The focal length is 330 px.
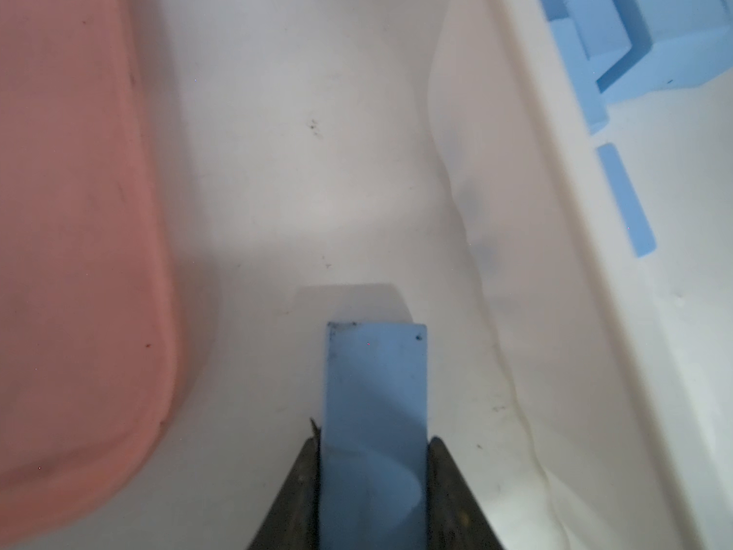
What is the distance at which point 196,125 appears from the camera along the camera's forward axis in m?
0.100

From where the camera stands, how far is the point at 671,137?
0.116 m

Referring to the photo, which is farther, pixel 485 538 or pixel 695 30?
pixel 695 30

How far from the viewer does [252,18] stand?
10.5cm

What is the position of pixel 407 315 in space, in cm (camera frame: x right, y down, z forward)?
(1.3, 1.2, 10.4)

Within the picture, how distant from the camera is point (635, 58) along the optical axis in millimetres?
94

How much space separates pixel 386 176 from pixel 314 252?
33 mm

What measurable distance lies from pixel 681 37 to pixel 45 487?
0.671 feet

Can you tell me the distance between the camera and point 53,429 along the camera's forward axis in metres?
0.088

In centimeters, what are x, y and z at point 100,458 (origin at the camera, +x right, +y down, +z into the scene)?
(-6.8, 4.4, 8.6)

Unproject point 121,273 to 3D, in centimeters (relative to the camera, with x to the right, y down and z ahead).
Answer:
(-6.8, 0.0, 9.2)

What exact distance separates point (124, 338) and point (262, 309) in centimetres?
3.7

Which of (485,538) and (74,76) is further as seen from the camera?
(74,76)

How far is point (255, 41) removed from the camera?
105mm

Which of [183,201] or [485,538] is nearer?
[485,538]

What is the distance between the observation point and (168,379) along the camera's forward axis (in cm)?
9.2

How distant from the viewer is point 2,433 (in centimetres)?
8.6

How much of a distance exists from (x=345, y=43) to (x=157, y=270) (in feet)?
0.293

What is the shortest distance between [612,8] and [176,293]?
0.144 meters

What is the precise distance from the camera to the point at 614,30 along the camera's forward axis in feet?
0.287

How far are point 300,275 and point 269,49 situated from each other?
70 millimetres
